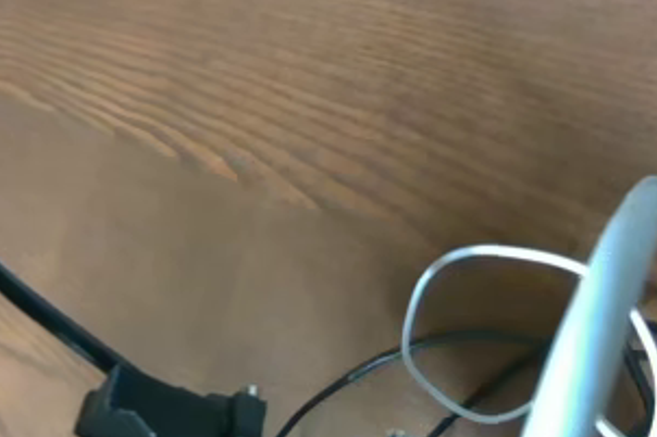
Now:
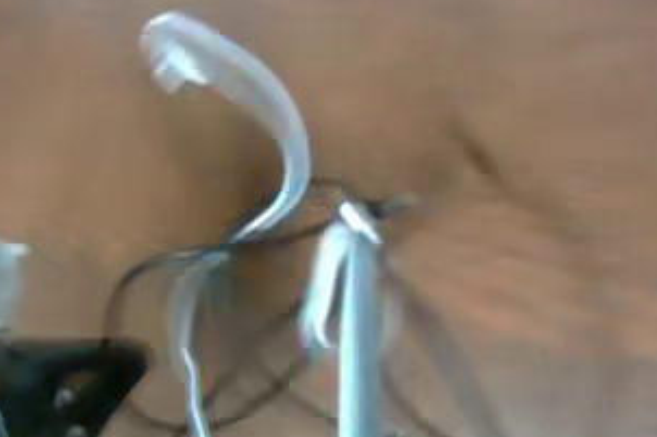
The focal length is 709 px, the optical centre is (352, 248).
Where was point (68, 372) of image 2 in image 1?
moved
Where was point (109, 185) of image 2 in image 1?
[232, 74]
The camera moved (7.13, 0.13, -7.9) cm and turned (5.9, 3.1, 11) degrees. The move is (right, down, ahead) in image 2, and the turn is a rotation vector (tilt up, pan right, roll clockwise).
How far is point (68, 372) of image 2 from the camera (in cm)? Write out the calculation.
In image 1: it moved, so can't triangulate
Depth ≈ 36.8 cm
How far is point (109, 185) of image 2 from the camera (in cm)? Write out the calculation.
In image 1: (232, 74)
Lens distortion: small
Without the rotation = (232, 74) rotated by (-5.9, -3.1, -11) degrees = (171, 177)
Shift in x = 171 - 109 = 62 px
Pixels from centre = 171 - 352 = -181 px
Depth = (focal length × move right - pixels from centre × move ahead) / shift = (709 × 7.13 - (-181) × (-7.9)) / 62 = (5055.17 - 1429.9) / 62 = 3625.27 / 62 = 58.5 cm
